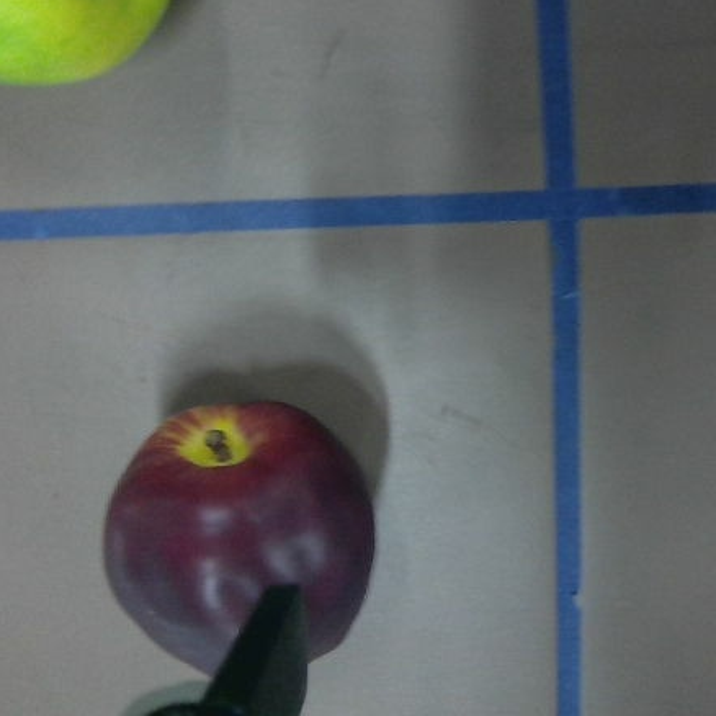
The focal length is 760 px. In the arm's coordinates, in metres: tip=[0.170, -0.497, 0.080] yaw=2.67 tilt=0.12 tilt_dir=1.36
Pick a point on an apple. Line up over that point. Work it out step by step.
Apple: at (241, 499)
Going straight down, the gripper lands at: (501, 429)
Offset right in the image ≈ -0.076 m
Offset up in the image ≈ -0.001 m
Image right, in the arm's axes = (cos(yaw), sin(yaw)) = (cos(2.67), sin(2.67)) = (-0.891, 0.454)
Image up, in the arm's axes = (-sin(yaw), cos(yaw)) = (-0.454, -0.891)
Move = offset right × image right + offset up × image up = -0.076 × (-0.891, 0.454) + (-0.001) × (-0.454, -0.891) = (0.068, -0.034) m
Target = tip + move = (0.170, -0.497) + (0.068, -0.034) = (0.238, -0.531) m
Length of the move = √(0.068² + (-0.034)²) = 0.076 m
Lined up before moving (within 0.02 m)? 0.076 ≥ 0.02, so no
